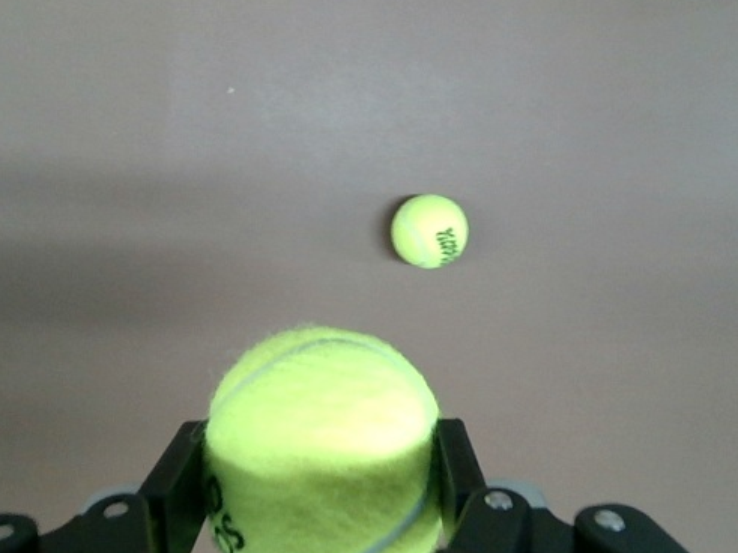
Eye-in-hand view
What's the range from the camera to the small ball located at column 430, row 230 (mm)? Approximately 507 mm.
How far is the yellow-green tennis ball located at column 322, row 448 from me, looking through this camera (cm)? Approximately 12.7 cm.
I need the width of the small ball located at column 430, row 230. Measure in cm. Approximately 7.0 cm.
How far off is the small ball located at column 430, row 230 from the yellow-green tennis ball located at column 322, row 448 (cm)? Approximately 38.9 cm.
